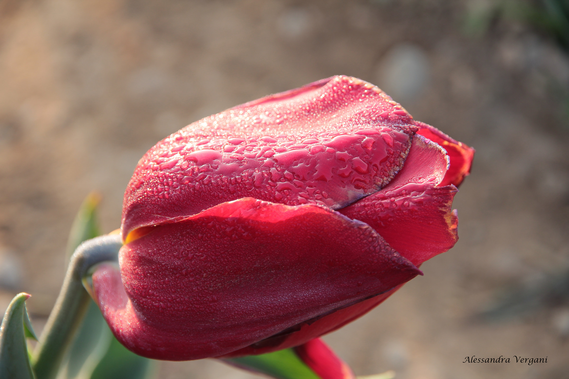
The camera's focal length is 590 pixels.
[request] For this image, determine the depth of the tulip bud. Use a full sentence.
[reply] The photo places the tulip bud at a depth of 83 mm.
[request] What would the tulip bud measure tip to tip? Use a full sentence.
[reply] At full length, the tulip bud measures close to 59 mm.
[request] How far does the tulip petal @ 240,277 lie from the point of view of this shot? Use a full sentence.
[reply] Relative to the camera, the tulip petal @ 240,277 sits at a depth of 87 mm.
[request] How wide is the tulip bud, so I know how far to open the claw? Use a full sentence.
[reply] The tulip bud measures 36 mm across.
